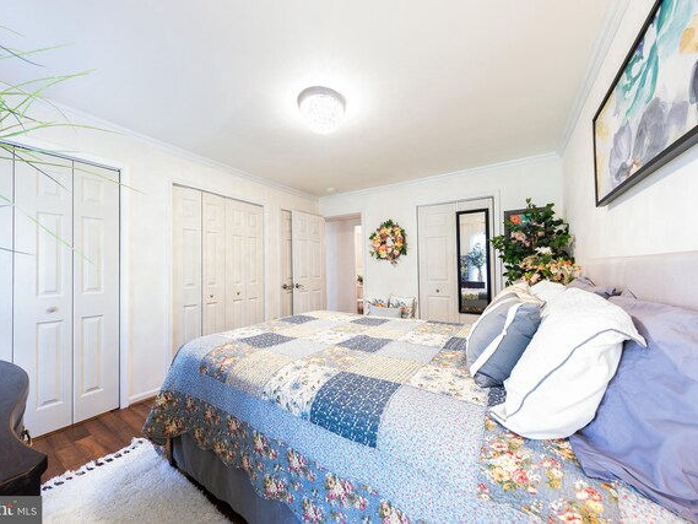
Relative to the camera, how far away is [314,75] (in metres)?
1.88

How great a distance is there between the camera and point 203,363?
1.60 meters

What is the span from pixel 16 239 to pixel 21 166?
0.52 metres

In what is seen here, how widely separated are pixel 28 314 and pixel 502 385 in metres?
3.02

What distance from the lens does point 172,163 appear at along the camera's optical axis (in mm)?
2940

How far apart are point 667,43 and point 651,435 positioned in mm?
1280

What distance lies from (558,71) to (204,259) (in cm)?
338

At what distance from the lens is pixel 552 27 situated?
61.2 inches

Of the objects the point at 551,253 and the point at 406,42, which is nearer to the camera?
the point at 406,42

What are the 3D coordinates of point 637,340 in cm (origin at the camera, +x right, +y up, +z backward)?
(75, -20, -78)

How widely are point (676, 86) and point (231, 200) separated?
3527 mm

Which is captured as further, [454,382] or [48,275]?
[48,275]

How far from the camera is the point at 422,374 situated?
4.28ft

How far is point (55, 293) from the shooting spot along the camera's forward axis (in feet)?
7.41

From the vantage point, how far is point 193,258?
123 inches

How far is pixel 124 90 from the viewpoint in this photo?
6.62 ft

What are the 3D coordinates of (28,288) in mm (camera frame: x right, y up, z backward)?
(-2270, -192, -2138)

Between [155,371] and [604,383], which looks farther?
[155,371]

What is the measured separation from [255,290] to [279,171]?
149cm

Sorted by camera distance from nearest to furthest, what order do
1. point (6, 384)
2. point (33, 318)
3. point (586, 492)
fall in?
point (586, 492) < point (6, 384) < point (33, 318)

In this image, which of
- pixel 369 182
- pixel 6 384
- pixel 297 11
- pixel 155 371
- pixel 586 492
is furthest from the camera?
pixel 369 182

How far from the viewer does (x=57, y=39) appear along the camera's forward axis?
160 cm

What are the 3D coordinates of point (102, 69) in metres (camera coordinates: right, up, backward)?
(-1.49, 1.16, -1.82)
